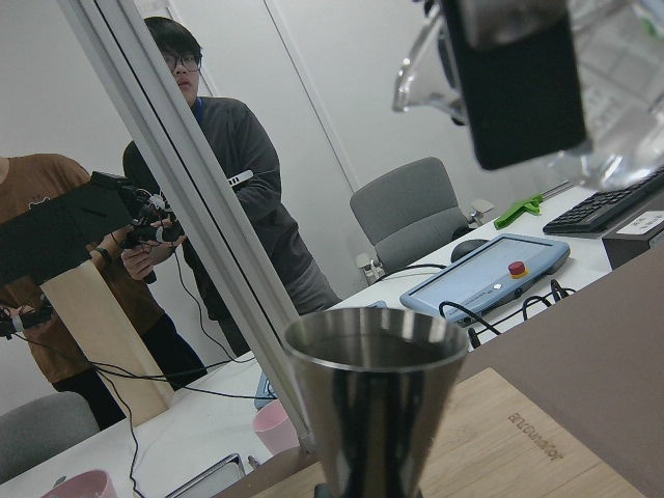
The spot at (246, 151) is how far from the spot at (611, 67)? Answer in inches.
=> Approx. 53.2 inches.
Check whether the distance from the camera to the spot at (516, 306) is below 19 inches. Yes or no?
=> No.
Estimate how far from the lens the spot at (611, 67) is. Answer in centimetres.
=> Approx. 10.4 centimetres.
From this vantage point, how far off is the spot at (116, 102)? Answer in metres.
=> Approx. 0.459 metres.
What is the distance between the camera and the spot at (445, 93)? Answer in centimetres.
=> Approx. 13.9 centimetres.
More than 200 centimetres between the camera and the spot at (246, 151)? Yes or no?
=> No.
